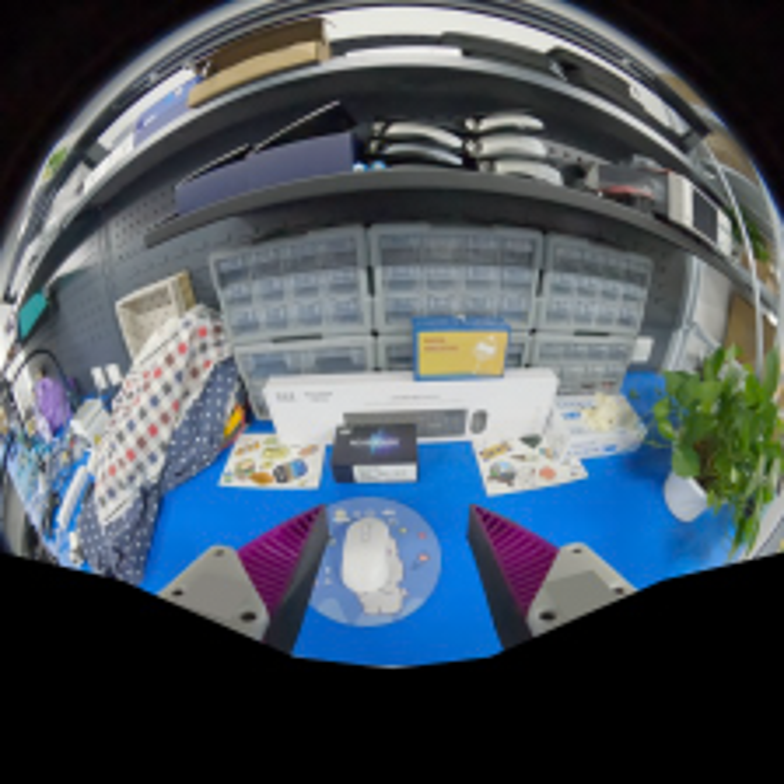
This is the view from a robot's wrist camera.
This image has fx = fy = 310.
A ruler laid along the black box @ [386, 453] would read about 13.3 cm.
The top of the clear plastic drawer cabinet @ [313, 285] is 37.0 cm above the tabletop.
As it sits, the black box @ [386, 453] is 5.4 cm tall.
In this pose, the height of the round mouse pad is 2.2 cm.
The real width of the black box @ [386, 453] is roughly 9.1 cm.
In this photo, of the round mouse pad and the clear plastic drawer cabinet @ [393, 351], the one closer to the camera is the round mouse pad.
